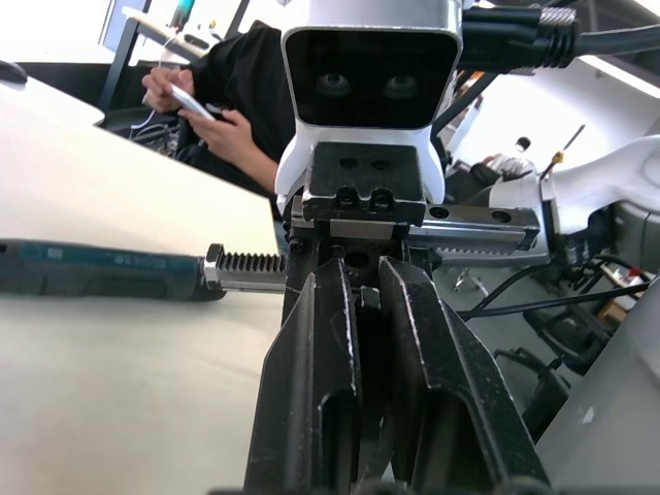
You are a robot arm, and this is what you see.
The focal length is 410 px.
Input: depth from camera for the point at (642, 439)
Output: 0.200m
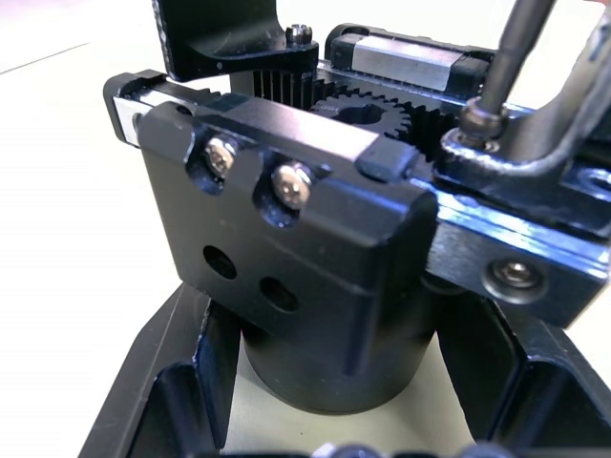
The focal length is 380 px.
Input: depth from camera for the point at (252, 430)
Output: 0.081m
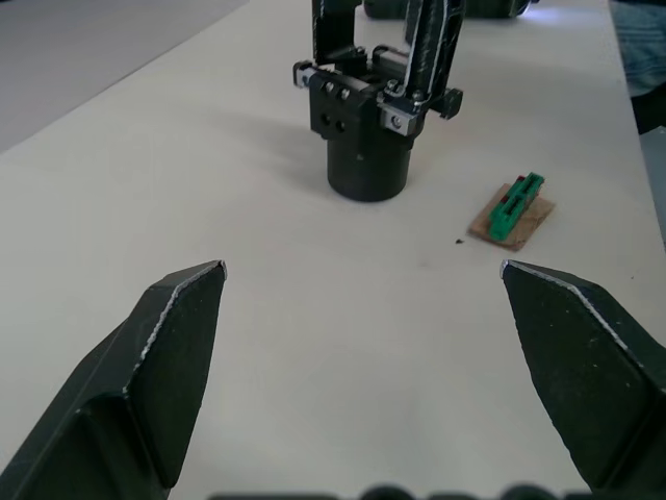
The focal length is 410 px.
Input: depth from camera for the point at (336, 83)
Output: 0.196m
